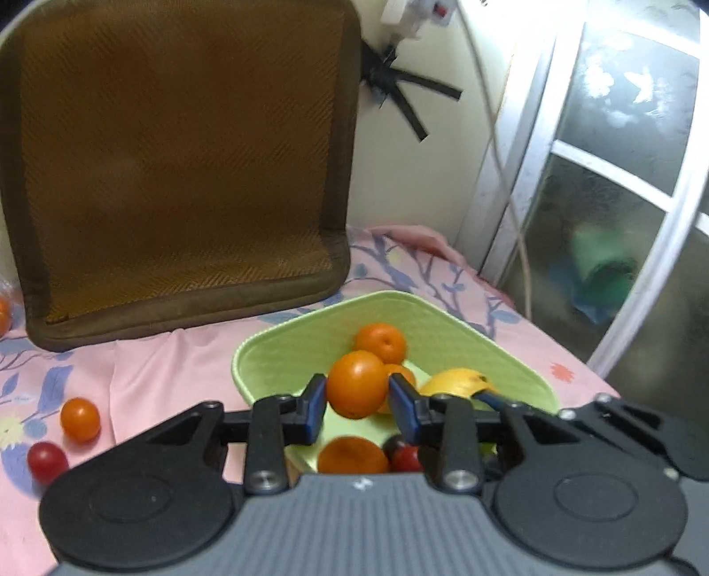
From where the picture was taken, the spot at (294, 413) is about 0.11 m away.
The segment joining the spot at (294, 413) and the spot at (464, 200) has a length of 0.52 m.
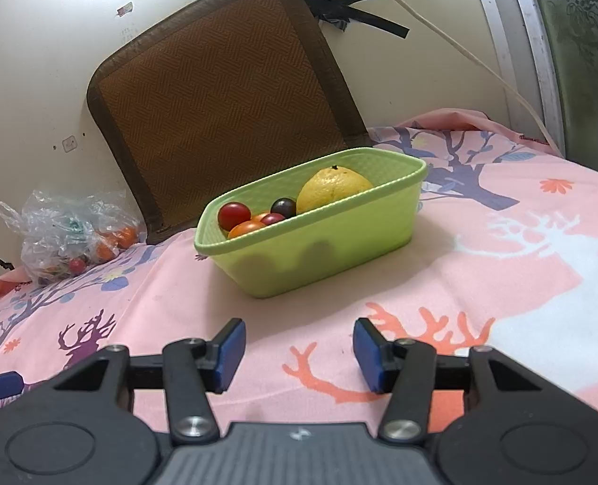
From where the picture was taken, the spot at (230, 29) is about 0.44 m away.
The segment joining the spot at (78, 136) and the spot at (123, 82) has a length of 0.14 m.
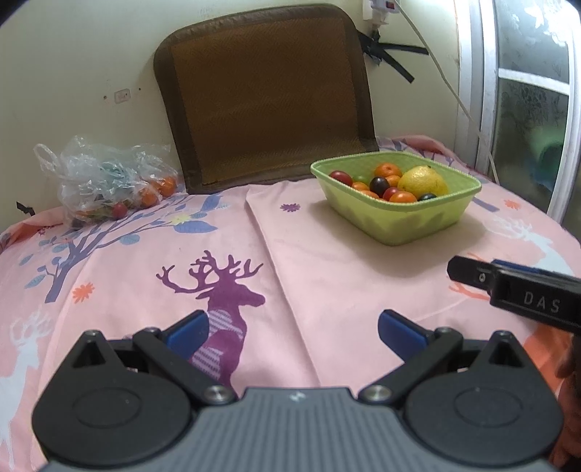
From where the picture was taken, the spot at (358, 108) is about 0.47 m away.
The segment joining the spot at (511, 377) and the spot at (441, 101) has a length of 0.67 m.
